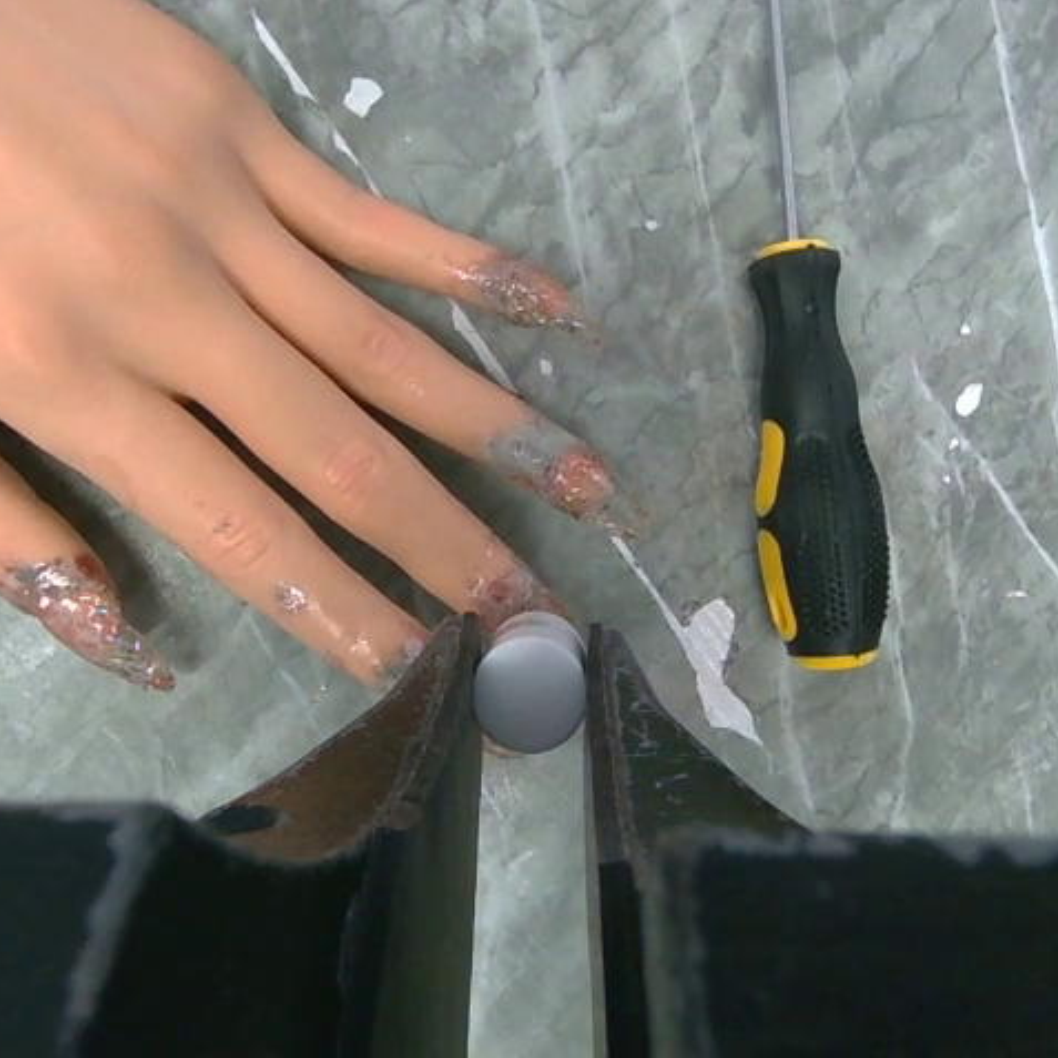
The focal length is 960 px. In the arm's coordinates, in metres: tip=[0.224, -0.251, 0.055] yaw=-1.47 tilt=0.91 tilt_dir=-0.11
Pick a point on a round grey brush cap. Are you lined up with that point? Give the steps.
Round grey brush cap: at (529, 679)
Going straight down, the gripper lands at: (544, 644)
Gap right in the picture ≈ -0.007 m
Gap up in the picture ≈ -0.002 m
Picture right, in the arm's axes = (cos(yaw), sin(yaw)) = (cos(-1.47), sin(-1.47)) = (0.101, -0.995)
Picture up, in the arm's axes = (-sin(yaw), cos(yaw)) = (0.995, 0.101)
Move = gap right · picture right + gap up · picture up = -0.007 · (0.101, -0.995) + (-0.002) · (0.995, 0.101) = (-0.003, 0.007) m
Goal = tip + move = (0.224, -0.251) + (-0.003, 0.007) = (0.221, -0.244) m
Distance to move = √((-0.003)² + 0.007²) = 0.008 m
Lined up (within 0.02 m)? 0.008 < 0.02, so yes
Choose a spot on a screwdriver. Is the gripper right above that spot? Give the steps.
Screwdriver: at (817, 482)
Going straight down, the gripper lands at: (544, 644)
Gap right in the picture ≈ 0.057 m
Gap up in the picture ≈ 0.027 m
Picture right, in the arm's axes = (cos(yaw), sin(yaw)) = (cos(-1.47), sin(-1.47)) = (0.101, -0.995)
Picture up, in the arm's axes = (-sin(yaw), cos(yaw)) = (0.995, 0.101)
Move = gap right · picture right + gap up · picture up = 0.057 · (0.101, -0.995) + 0.027 · (0.995, 0.101) = (0.033, -0.054) m
Goal = tip + move = (0.224, -0.251) + (0.033, -0.054) = (0.257, -0.305) m
Distance to move = √(0.033² + (-0.054)²) = 0.063 m
Lined up (within 0.02 m)? 0.063 ≥ 0.02, so no
